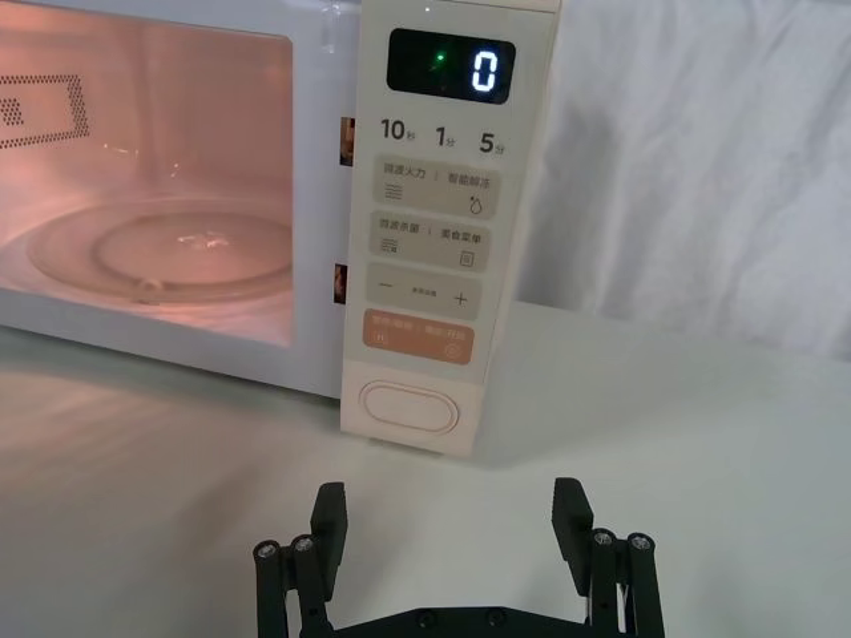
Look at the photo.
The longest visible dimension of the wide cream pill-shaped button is 58 mm.
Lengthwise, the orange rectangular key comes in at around 60 mm.
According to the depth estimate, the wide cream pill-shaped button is 299 mm from the camera.
